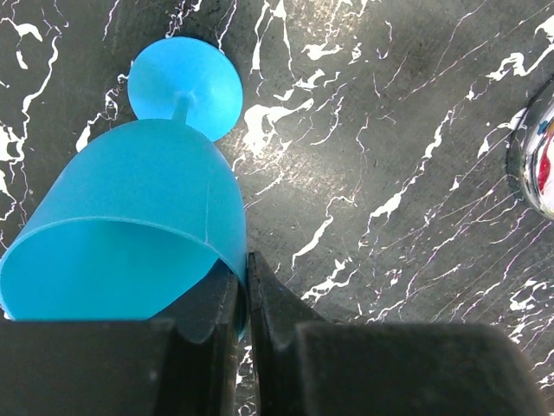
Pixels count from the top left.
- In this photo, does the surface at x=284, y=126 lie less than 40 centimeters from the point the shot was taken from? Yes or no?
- Yes.
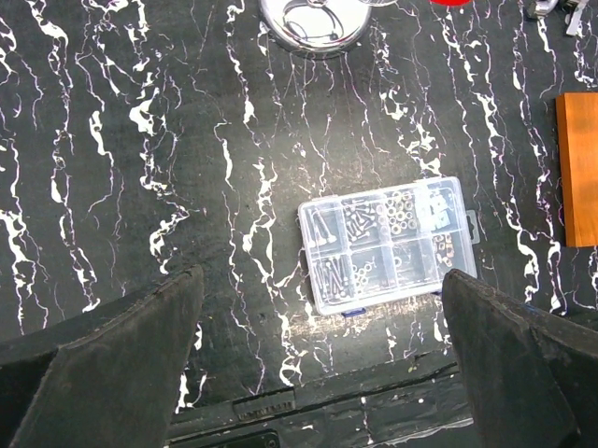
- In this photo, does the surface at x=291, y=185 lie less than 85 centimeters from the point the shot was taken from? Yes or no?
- Yes.
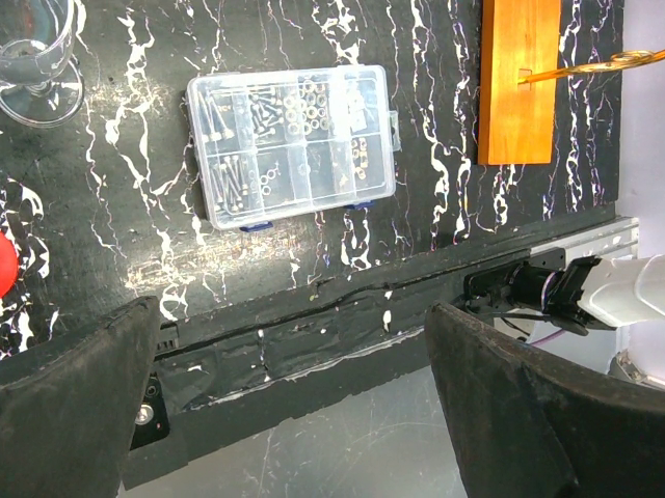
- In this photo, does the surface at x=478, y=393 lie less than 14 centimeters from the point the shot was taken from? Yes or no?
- Yes.
